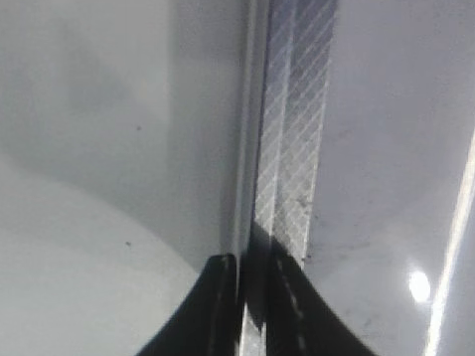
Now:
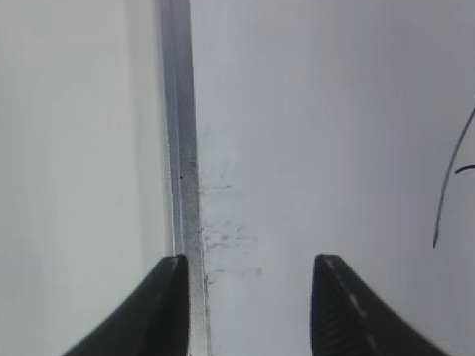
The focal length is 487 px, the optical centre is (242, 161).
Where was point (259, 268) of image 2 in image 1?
[380, 333]
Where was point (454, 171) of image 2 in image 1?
out of view
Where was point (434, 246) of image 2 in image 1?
out of view
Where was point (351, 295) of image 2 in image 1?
on the gripper
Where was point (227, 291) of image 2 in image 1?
out of view
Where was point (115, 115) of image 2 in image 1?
[155, 34]
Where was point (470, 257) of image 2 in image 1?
out of view
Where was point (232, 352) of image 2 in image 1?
out of view
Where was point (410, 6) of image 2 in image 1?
out of view
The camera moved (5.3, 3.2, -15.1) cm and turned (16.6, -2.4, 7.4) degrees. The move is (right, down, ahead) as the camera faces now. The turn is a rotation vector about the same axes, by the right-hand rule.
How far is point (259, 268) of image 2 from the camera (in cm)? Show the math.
In image 1: (380, 333)
Lens distortion: small
With the camera's turn undone = (380, 333) rotated by (-16.6, 2.4, -7.4) degrees = (462, 493)
Parallax in y = 493 - 268 = 225 px
Pixels from centre = 493 - 161 = 332 px
Depth = (focal length · move down - pixels from centre · move ahead) / parallax = (487 · 3.2 - 332 · (-15.1)) / 225 = (1558.4 - (-5013.2)) / 225 = 6571.6 / 225 = 29.2 cm
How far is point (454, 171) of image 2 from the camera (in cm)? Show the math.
In image 1: out of view, so can't triangulate
Depth ≈ 33.1 cm
